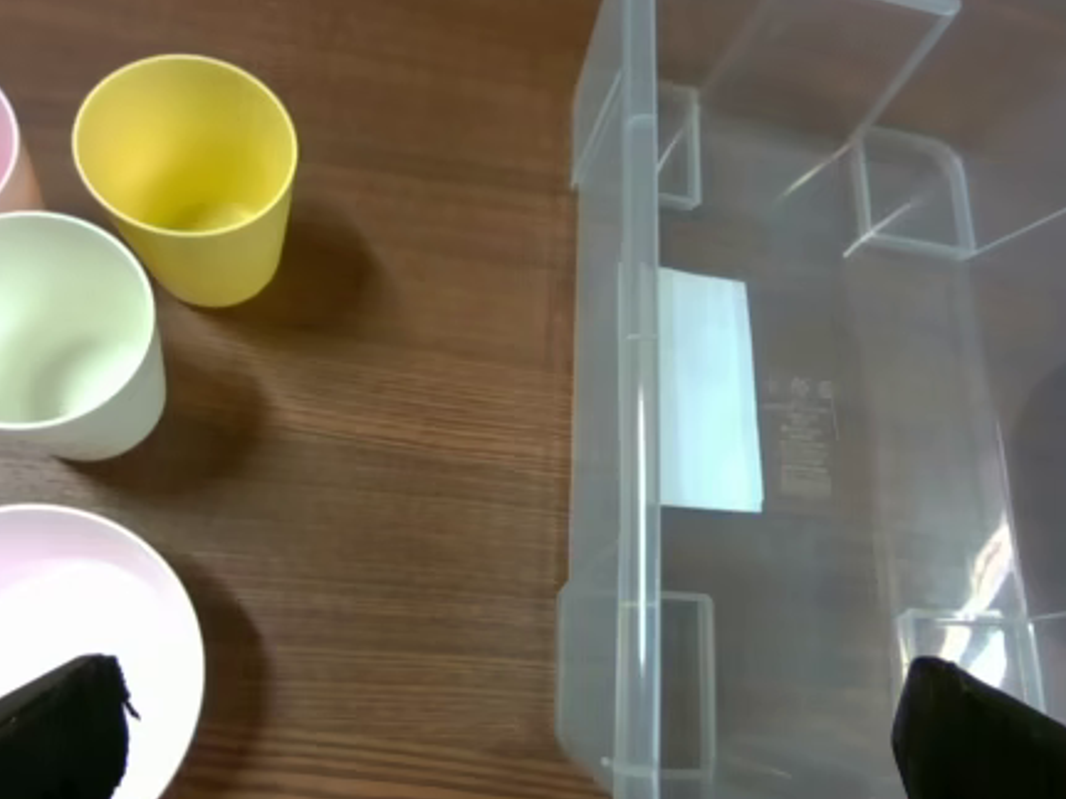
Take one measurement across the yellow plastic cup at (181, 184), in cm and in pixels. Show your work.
Physical size ≈ 7.6 cm
Endpoints: (120, 231), (282, 109)
Apparent size = sqrt((282 - 120)^2 + (231 - 109)^2) = 203 px
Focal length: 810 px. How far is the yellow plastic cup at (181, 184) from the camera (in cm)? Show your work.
Distance = focal length * physical size / apparent size = 810 * 7.6 / 203 = 30.3 cm
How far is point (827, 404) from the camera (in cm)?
40.8
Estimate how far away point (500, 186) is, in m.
0.408
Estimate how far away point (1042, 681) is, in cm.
38.7
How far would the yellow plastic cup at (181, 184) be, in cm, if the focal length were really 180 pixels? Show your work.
Distance = focal length * physical size / apparent size = 180 * 7.6 / 203 = 6.7 cm
